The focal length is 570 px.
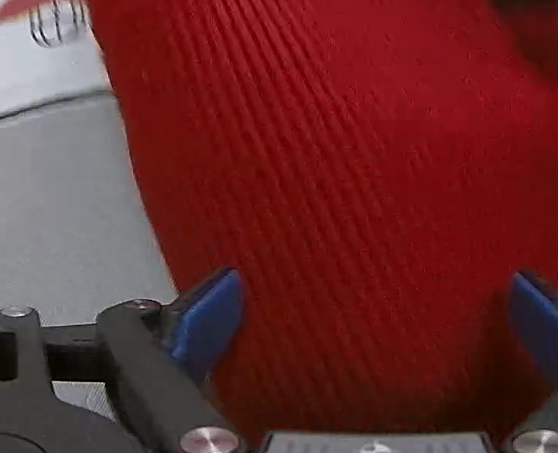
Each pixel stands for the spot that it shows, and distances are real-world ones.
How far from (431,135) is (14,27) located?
0.771 feet

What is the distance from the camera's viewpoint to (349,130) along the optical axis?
185 millimetres

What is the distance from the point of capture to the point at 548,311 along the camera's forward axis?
0.110 meters

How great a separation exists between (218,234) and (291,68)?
2.47 inches

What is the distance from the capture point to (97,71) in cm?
27.5

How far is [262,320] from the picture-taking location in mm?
172

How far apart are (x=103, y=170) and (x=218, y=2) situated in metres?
0.099

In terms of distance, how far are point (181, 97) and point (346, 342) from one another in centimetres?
10.3

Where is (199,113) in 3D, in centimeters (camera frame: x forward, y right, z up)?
(19.5, -2.9, 3.9)

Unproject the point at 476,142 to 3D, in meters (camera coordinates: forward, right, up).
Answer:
(0.192, 0.070, 0.029)

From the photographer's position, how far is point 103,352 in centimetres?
9.6

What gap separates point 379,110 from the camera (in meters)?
0.190

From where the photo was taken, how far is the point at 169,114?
0.662ft

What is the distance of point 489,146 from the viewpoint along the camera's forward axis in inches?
7.58

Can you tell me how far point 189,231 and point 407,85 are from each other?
0.094 metres

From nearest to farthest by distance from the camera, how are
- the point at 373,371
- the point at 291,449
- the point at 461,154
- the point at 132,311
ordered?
the point at 291,449
the point at 132,311
the point at 373,371
the point at 461,154

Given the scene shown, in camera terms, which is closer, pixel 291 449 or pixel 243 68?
pixel 291 449

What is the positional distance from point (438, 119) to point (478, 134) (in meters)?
0.016

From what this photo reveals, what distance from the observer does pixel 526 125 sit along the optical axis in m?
0.200

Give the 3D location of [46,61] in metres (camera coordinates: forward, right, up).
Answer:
(0.274, -0.126, 0.081)

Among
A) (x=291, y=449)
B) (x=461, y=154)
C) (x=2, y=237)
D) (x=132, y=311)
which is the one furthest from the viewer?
(x=2, y=237)

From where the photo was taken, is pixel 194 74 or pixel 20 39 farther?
pixel 20 39

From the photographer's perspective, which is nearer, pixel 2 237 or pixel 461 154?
pixel 461 154
